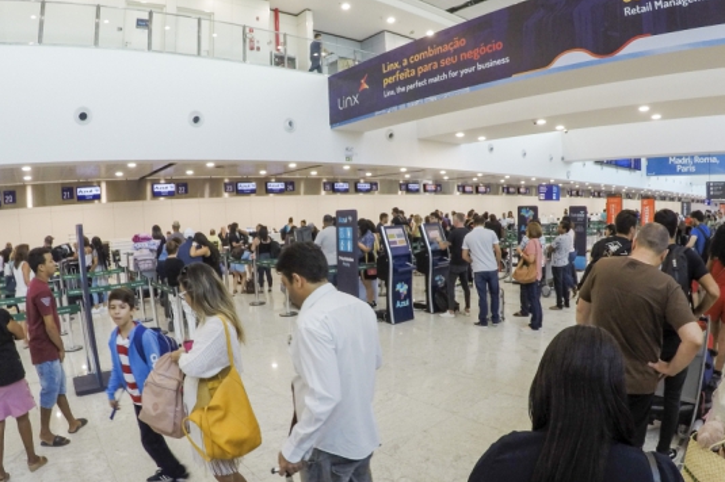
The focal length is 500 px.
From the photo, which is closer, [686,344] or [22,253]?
[686,344]

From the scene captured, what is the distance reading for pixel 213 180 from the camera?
56.7ft

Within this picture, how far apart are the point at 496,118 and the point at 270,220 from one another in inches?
371

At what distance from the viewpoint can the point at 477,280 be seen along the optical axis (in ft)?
27.1

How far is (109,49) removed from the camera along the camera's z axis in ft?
35.6

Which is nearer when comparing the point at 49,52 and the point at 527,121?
the point at 49,52

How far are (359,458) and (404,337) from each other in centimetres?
537

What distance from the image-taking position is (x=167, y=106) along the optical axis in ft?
37.6

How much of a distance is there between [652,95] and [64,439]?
1225 centimetres

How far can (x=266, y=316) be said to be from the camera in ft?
31.5

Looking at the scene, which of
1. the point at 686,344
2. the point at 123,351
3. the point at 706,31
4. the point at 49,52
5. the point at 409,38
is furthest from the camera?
the point at 409,38

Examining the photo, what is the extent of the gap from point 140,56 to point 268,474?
1044cm

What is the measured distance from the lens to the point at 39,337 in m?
4.29

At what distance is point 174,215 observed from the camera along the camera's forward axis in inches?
667

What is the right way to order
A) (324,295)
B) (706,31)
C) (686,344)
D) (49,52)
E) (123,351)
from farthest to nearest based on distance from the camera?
(49,52), (706,31), (123,351), (686,344), (324,295)

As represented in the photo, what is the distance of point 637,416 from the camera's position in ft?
10.0

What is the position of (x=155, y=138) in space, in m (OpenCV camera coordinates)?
(-4.70, -2.29, 11.27)

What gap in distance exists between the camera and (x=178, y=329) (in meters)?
7.09

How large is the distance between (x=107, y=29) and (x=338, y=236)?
7355mm

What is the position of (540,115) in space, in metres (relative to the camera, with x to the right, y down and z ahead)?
(4.30, -3.02, 12.58)

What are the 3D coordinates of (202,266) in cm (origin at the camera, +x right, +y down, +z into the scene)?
(-96, 15, 294)

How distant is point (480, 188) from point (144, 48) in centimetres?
1743

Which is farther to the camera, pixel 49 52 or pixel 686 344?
pixel 49 52
